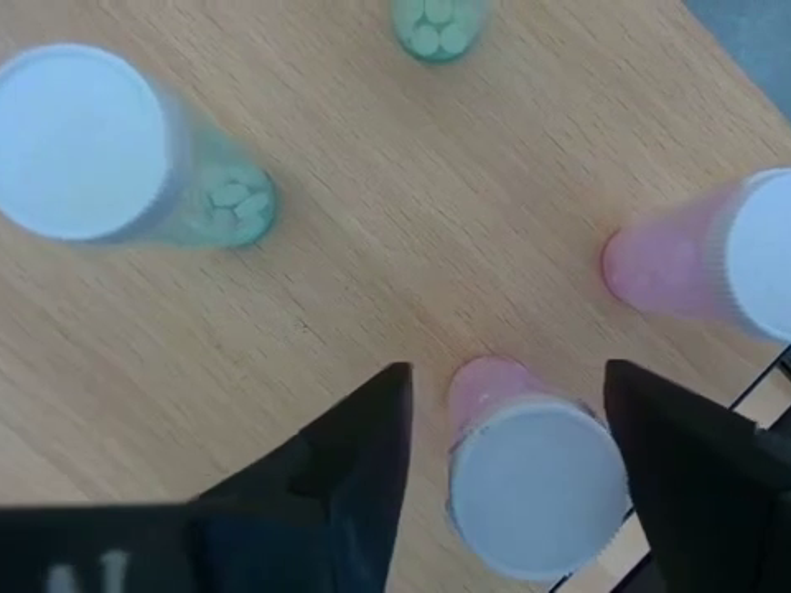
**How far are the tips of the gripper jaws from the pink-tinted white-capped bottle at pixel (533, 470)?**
~3.8 cm

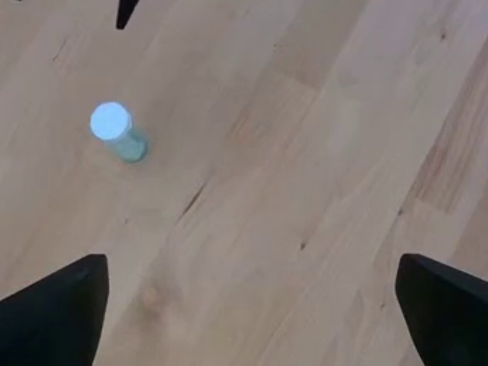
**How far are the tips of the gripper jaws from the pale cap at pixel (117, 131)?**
~21.8 cm

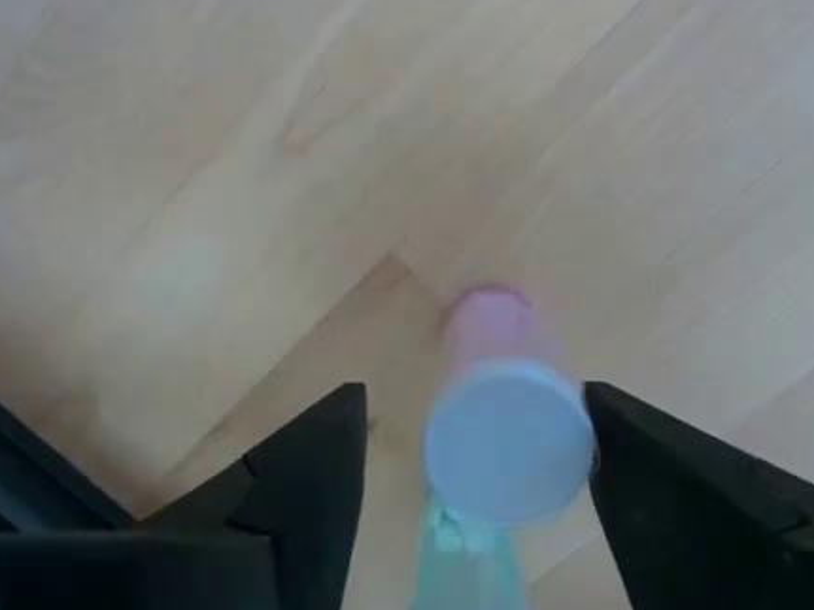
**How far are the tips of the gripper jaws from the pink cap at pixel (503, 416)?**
~2.3 cm

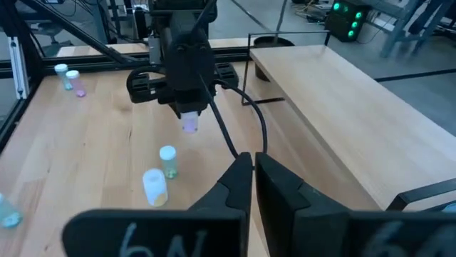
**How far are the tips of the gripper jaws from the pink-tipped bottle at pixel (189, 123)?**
~35.4 cm

